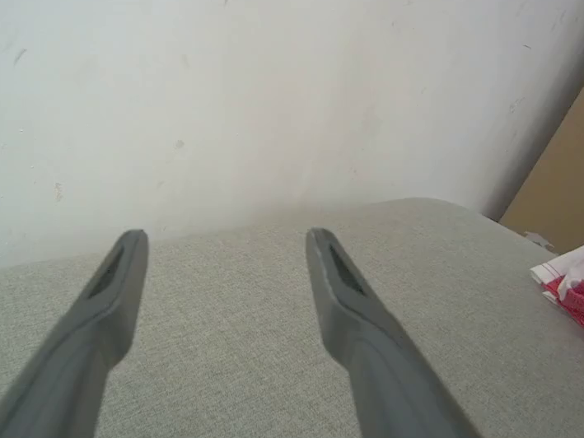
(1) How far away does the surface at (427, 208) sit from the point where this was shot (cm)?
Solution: 57.0
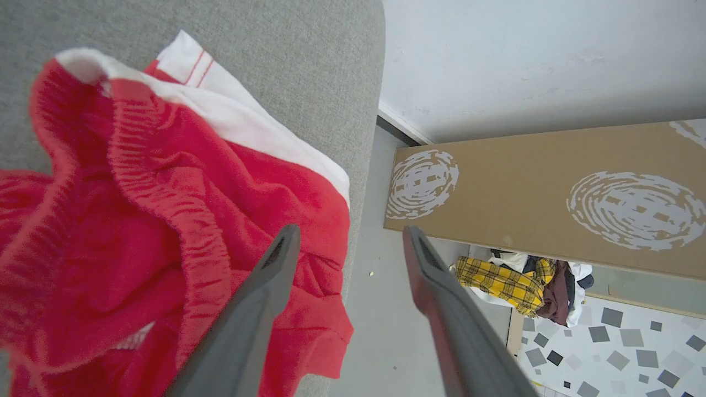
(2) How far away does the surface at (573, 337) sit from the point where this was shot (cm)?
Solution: 133.0
